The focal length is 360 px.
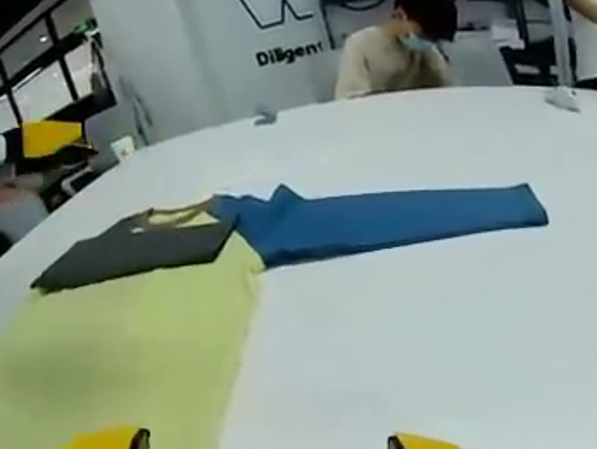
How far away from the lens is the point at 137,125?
7.510 ft

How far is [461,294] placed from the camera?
261 mm

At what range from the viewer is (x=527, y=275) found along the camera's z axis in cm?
25.9

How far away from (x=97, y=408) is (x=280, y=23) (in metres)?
2.802

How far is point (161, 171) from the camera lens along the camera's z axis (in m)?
0.831

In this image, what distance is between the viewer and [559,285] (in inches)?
9.37

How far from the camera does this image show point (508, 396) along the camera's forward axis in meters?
0.174

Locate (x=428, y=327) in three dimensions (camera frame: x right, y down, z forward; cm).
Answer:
(9.4, 7.0, 24.0)

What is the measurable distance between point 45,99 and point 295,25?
293.4cm

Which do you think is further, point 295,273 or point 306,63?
point 306,63

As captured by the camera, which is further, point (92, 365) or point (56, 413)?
point (92, 365)

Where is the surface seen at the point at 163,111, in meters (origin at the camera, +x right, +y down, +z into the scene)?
(-1.002, -0.889, 2.561)

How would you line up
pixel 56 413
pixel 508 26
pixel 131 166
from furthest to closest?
pixel 508 26 → pixel 131 166 → pixel 56 413

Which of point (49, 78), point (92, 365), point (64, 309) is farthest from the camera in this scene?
point (49, 78)

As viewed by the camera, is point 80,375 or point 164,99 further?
point 164,99

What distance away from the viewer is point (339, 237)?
363mm

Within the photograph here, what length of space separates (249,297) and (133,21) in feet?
9.207

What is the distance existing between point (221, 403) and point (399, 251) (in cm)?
20.6

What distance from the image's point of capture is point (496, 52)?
176.5 cm

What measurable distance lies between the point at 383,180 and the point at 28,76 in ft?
14.771

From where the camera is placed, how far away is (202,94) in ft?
8.285

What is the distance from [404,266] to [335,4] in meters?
2.644

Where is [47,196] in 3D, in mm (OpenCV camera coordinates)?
(-1599, -234, 1950)
